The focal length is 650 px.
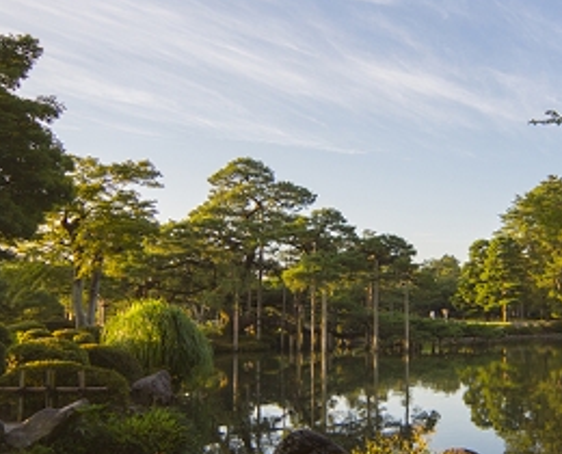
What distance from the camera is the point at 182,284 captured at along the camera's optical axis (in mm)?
31531

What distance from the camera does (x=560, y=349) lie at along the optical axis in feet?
103

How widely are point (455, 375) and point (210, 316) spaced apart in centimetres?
1826

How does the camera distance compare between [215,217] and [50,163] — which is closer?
[50,163]

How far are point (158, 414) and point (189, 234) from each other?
20.0m

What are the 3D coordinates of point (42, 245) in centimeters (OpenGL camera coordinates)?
(-869, -82, -2609)

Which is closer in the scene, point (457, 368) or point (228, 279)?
point (457, 368)

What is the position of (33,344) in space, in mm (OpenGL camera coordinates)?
(-4433, -2229, -12708)

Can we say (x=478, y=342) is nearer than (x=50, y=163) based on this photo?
No

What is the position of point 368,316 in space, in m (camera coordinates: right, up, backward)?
(4.96, -5.01, -35.03)

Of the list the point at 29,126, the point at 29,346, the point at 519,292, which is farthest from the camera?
the point at 519,292

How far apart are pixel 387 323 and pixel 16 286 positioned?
18.1 m

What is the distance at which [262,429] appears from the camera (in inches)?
515

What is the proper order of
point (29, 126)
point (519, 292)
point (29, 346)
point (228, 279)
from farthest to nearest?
point (519, 292) > point (228, 279) > point (29, 126) > point (29, 346)

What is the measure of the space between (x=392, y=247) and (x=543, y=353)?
8886 millimetres

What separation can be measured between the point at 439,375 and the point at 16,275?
56.8ft

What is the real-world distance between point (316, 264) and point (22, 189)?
14328mm

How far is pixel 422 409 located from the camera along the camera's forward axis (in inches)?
595

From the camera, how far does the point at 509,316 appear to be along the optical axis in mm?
43733

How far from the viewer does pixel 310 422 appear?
45.1 ft

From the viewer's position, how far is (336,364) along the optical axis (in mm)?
26385

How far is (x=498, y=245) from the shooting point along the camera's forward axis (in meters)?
40.1

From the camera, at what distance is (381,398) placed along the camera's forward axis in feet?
55.6
